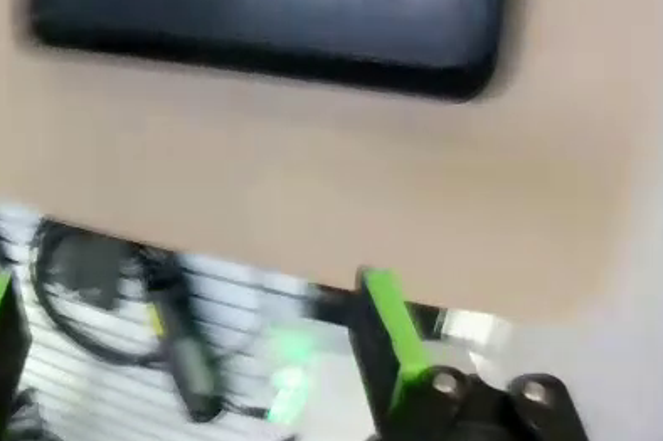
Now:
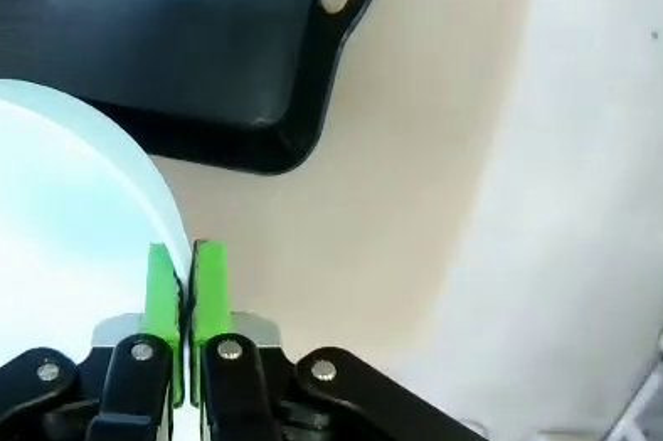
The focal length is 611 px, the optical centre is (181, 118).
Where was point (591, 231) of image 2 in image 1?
out of view
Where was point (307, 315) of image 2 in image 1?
[506, 268]
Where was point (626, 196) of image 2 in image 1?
out of view
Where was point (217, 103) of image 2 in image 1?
[410, 48]
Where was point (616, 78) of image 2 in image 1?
out of view
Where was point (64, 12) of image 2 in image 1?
out of view
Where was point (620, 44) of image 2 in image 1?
out of view
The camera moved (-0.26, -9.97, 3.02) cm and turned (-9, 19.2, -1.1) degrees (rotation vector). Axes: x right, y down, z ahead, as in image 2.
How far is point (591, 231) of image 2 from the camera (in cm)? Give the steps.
Same point in image 1: out of view, so can't triangulate
Depth: about 128.6 cm
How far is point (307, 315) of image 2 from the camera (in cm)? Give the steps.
Same point in image 1: (506, 268)
Lens distortion: too large to triangulate
Depth: about 42.5 cm
